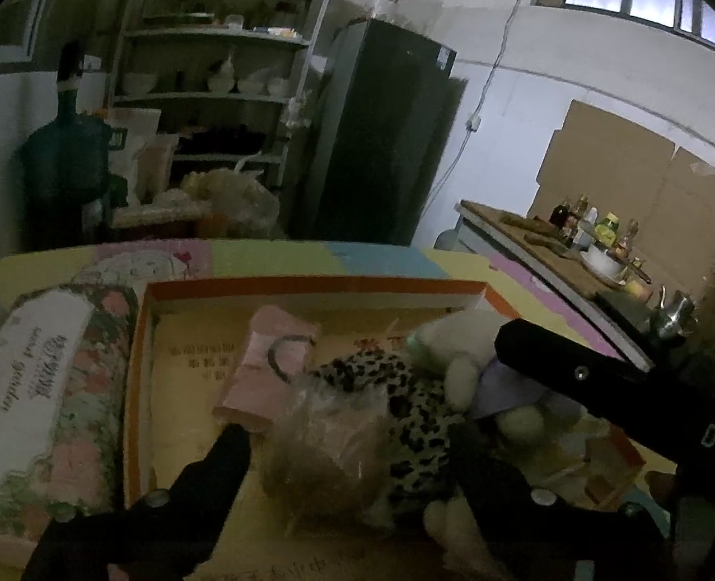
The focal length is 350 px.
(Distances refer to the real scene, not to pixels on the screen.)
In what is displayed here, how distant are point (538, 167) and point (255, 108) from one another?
5.045 ft

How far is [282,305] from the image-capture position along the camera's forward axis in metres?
0.241

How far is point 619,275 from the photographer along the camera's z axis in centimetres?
88.0

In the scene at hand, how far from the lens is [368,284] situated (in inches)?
10.53

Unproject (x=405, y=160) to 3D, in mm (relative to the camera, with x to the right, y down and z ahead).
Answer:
(277, -759, 1885)

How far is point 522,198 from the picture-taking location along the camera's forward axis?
1.529 m

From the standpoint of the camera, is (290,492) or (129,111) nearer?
(290,492)

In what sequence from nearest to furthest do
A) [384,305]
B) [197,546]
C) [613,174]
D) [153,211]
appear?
[197,546]
[384,305]
[153,211]
[613,174]

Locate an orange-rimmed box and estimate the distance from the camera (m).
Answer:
[300,286], 0.242 m

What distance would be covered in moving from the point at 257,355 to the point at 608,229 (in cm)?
139.9

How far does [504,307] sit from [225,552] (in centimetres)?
29.1

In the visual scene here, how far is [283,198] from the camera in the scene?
2020 millimetres

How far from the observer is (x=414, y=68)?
5.008 feet

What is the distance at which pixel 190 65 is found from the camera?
141.3 cm

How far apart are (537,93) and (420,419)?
1.845 m

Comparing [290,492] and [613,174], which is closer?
[290,492]

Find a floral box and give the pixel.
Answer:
(20,394)

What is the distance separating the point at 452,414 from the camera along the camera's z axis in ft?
0.467

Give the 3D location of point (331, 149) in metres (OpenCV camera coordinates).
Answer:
(-0.134, -0.746, 1.692)
